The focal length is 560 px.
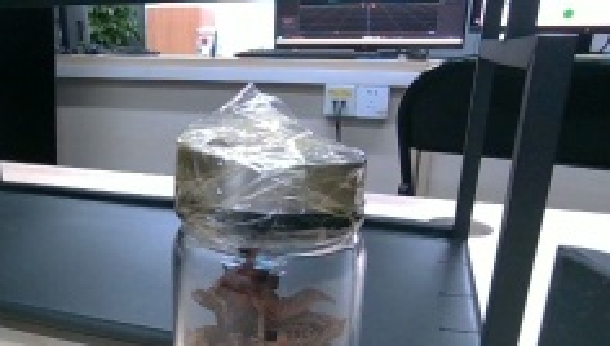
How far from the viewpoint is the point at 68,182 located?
673 mm

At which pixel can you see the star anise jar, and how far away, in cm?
(264, 344), 17.9 cm

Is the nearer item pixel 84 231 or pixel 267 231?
pixel 267 231

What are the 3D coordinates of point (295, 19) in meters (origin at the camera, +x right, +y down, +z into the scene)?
(-0.045, -0.576, 2.210)

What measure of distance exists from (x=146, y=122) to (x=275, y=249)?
1.977 meters

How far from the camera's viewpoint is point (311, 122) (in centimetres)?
193.6

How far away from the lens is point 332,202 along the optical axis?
0.175 metres

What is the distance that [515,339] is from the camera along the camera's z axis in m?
0.234

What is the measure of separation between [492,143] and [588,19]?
1.006 metres

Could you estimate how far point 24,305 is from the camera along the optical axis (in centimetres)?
30.7

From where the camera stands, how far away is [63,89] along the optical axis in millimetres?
2105

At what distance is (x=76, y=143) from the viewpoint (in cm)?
212.9

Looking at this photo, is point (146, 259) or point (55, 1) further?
point (55, 1)

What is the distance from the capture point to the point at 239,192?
0.557 ft

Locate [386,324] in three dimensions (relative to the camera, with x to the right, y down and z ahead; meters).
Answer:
(0.045, 0.086, 0.321)

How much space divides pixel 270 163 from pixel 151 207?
390 millimetres

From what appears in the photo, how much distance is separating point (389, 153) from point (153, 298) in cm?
160.1

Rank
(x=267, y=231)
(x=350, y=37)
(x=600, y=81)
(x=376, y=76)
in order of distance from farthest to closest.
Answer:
(x=350, y=37)
(x=376, y=76)
(x=600, y=81)
(x=267, y=231)
